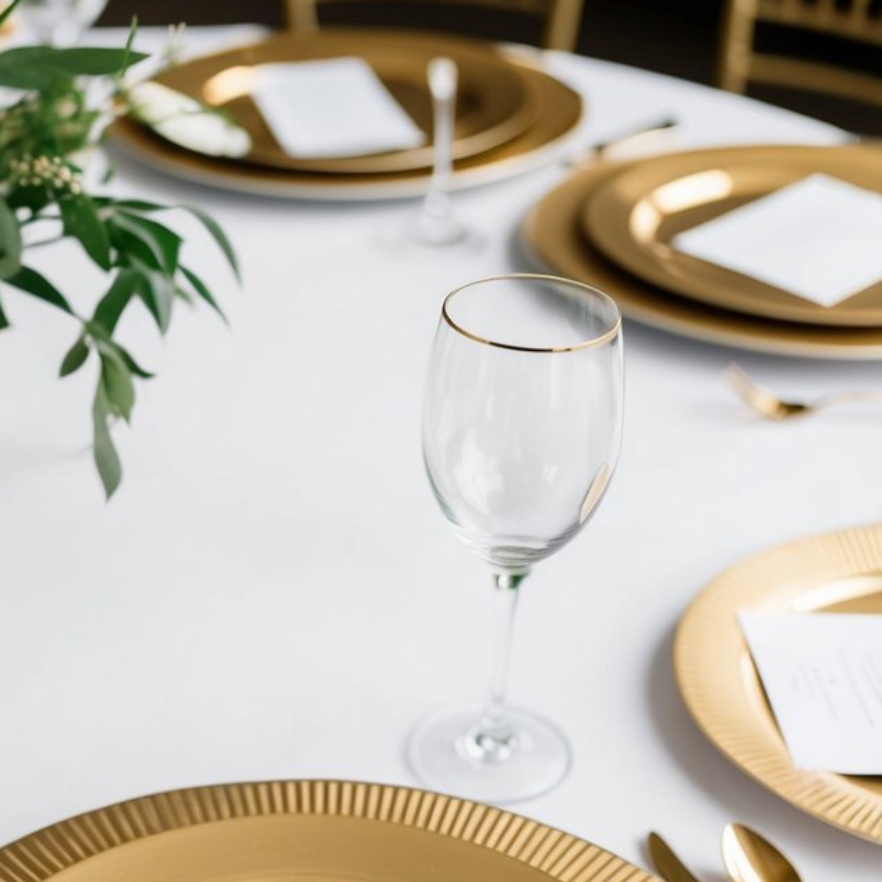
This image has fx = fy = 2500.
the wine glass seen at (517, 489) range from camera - 91.0 cm.
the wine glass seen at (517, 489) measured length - 19.2 cm.
